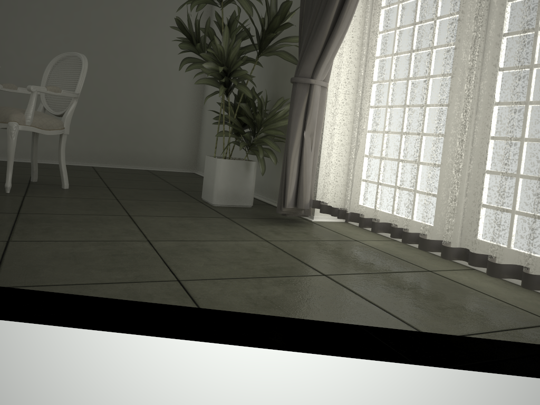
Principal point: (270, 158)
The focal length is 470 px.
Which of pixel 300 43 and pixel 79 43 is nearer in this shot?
pixel 300 43

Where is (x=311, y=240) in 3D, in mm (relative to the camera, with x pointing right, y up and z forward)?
(233, -458, 2593)

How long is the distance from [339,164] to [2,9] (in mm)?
4180

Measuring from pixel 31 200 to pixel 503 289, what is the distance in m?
2.68

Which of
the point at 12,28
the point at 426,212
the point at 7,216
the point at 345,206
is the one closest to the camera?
the point at 426,212

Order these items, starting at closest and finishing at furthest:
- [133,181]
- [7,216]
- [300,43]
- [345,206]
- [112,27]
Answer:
[7,216], [345,206], [300,43], [133,181], [112,27]

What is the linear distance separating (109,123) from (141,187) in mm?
1757

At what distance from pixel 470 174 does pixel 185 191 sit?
266 cm

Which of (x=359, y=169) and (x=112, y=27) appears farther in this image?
(x=112, y=27)

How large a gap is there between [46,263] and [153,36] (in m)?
4.36

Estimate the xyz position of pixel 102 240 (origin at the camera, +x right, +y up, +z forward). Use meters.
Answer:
(-0.77, -0.38, 2.12)

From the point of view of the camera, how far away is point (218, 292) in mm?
1593

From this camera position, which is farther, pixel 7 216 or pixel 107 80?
pixel 107 80

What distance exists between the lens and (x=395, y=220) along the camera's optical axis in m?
2.39

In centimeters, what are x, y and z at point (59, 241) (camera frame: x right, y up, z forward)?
(-92, -36, 203)

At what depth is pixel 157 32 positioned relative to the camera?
18.5ft

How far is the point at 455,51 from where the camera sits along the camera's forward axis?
6.88 ft

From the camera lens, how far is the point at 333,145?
2.97 m

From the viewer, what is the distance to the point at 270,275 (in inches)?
73.1

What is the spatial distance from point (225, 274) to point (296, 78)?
1511 millimetres

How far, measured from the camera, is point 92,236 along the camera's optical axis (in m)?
2.18

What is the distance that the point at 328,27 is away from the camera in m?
2.76

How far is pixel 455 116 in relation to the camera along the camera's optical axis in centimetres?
212
